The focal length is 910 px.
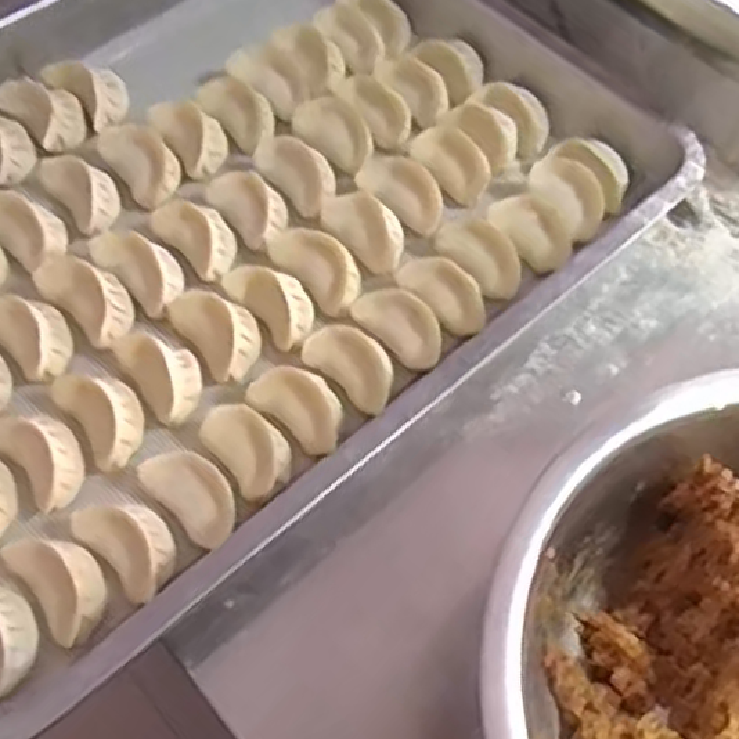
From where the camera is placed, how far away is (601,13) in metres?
0.62

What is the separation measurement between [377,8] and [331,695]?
0.43 m

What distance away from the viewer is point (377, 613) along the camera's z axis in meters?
0.46

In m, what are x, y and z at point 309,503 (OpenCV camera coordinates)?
(-0.026, 0.057, 0.385)

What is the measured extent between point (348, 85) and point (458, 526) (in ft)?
0.90

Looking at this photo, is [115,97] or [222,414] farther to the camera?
[115,97]

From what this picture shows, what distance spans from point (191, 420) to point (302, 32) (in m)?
0.28

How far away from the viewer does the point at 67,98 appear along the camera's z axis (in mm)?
523

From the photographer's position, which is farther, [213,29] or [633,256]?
[213,29]

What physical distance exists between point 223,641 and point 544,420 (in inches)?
7.73

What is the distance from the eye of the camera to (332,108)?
0.55 meters

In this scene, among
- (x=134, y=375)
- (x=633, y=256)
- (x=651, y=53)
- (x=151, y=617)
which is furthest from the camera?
(x=651, y=53)

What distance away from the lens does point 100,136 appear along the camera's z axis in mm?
521

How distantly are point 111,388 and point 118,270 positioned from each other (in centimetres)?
8.7

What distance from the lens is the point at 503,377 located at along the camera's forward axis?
1.611 feet

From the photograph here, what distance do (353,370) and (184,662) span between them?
0.17m

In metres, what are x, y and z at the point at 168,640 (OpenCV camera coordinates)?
(-0.097, 0.130, 0.424)

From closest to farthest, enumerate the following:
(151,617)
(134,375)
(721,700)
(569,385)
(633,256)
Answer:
(151,617) → (721,700) → (134,375) → (569,385) → (633,256)

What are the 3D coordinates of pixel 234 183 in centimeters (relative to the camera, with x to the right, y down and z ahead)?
(-7.6, -10.2, 51.2)

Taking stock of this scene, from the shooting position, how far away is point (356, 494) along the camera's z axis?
465 millimetres

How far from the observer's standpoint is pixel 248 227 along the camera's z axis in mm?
504

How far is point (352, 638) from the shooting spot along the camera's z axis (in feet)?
1.48
